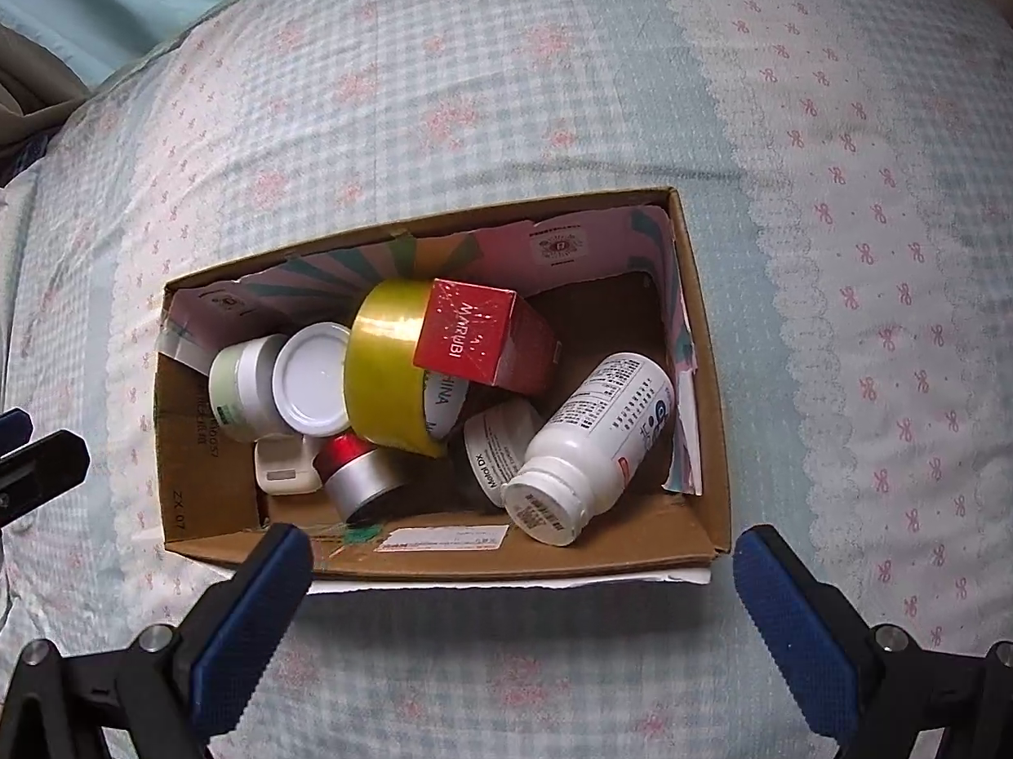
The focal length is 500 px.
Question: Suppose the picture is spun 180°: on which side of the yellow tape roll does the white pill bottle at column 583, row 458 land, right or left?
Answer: Left.

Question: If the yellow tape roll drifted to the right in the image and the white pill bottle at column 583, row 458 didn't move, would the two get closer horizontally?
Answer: Yes.

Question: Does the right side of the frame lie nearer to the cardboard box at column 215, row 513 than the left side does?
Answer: No.

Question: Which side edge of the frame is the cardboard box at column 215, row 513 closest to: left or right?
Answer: Left.

